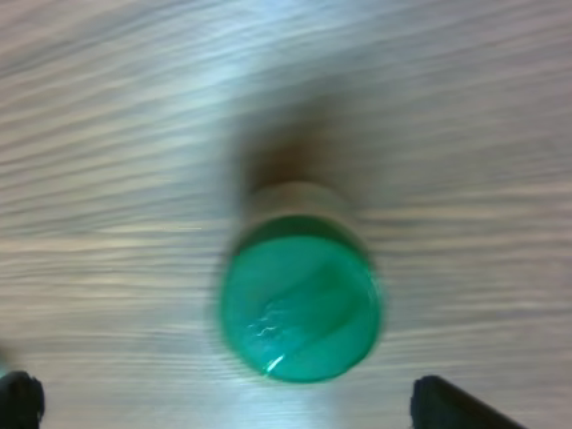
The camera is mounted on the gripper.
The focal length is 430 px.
[request] How broad is the green lid? Give it in cm. Tell me briefly.
[reply] 6.0cm
[request] camera to the green lid distance pls
Give it in cm. Tell me briefly.
[reply] About 16.2cm from the camera.
